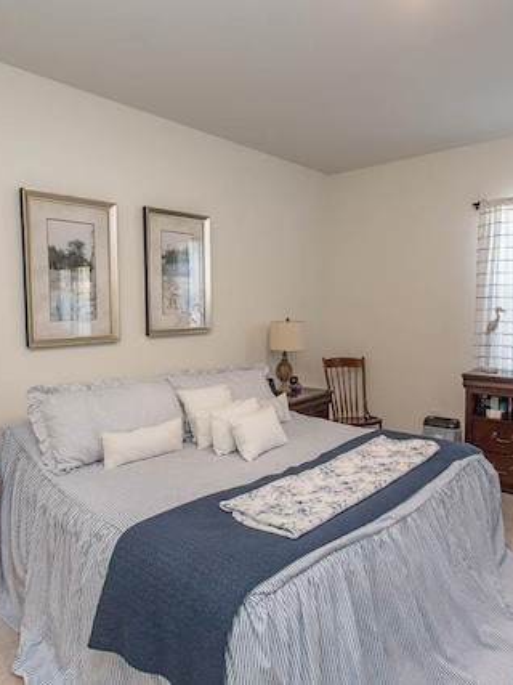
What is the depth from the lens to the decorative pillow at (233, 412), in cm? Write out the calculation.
Edge pixels: (253, 397), (220, 455)
True size across the view: about 37.1 cm
Apparent size = sqrt((253 - 220)^2 + (455 - 397)^2) = 67 px
Focal length: about 500 px
Distance = focal length * true size / apparent size = 500 * 37.1 / 67 = 276.9 cm
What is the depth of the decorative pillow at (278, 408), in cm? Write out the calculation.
Edge pixels: (260, 408), (289, 408)
True size across the view: about 19.8 cm
Apparent size = 289 - 260 = 29 px
Distance = focal length * true size / apparent size = 500 * 19.8 / 29 = 341.4 cm
